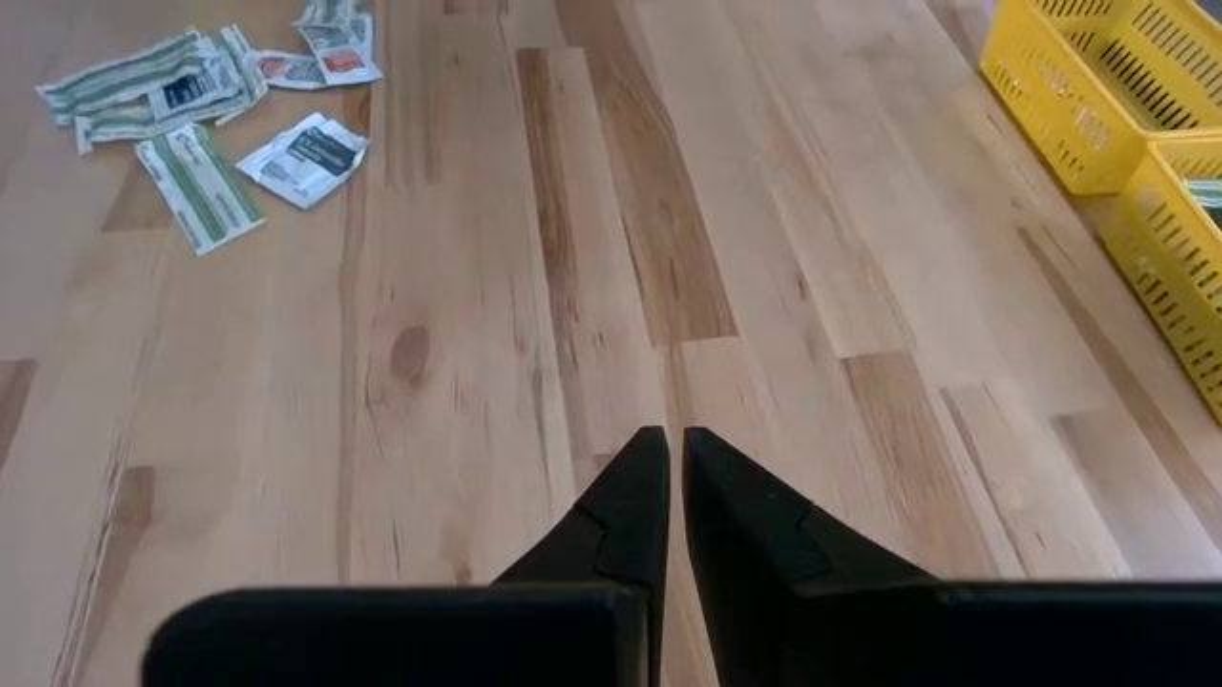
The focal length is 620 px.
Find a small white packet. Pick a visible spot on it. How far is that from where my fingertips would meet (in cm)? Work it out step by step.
Where the fingertips would meet: at (682, 447), depth ≈ 10.9 cm
Small white packet: at (312, 155), depth ≈ 33.2 cm
Ahead = object depth - fingertip depth = 33.2 - 10.9 = 22.3 cm
Right of the fingertips ≈ -17.9 cm
Down from the fingertips ≈ -11.9 cm
Total distance = √(ahead² + right² + down²) = √(22.3² + (-17.9)² + (-11.9)²) = 31.0 cm
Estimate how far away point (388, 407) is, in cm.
26.4
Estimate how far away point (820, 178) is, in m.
0.356
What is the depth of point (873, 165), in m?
0.365
